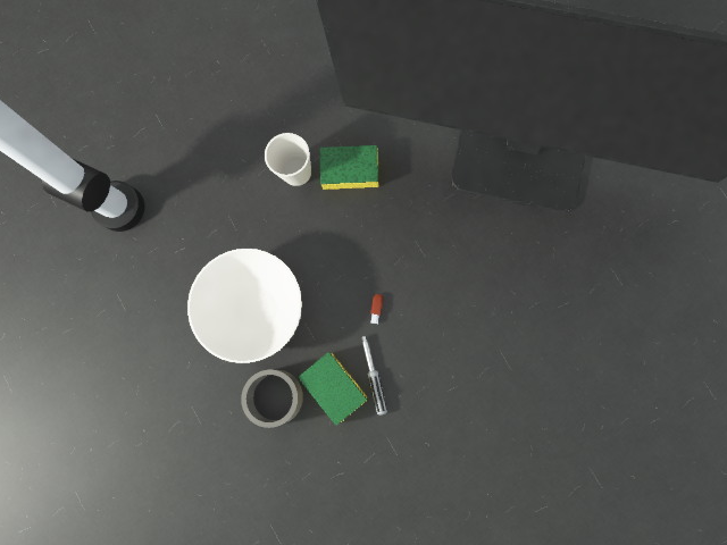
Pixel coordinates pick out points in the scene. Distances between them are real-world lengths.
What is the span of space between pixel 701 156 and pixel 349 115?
0.580 meters

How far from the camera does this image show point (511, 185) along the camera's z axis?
3.606 feet

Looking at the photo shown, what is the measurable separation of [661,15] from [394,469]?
3.047 feet

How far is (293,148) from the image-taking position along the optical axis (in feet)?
3.623

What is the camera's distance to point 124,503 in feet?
3.540

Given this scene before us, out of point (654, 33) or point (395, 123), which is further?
point (395, 123)

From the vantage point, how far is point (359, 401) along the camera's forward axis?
1.037m

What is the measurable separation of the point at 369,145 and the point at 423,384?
0.416 m

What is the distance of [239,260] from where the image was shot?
1081 millimetres

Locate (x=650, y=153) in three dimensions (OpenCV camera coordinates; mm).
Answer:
(437, -181, 961)

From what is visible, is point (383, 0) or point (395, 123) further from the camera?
point (395, 123)

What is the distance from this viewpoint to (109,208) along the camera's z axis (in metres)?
1.079

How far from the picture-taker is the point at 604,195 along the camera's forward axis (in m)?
1.094

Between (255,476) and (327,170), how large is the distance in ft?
1.729

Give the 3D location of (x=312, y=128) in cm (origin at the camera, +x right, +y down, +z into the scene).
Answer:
(-9.1, -25.8, 115.4)

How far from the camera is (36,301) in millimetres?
1145

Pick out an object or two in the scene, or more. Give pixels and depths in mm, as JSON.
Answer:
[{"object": "sponge", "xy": [333, 388], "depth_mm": 1043}, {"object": "cup", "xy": [289, 158], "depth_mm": 1135}, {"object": "bowl", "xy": [244, 305], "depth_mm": 1110}]

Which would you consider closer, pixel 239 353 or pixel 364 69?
pixel 364 69
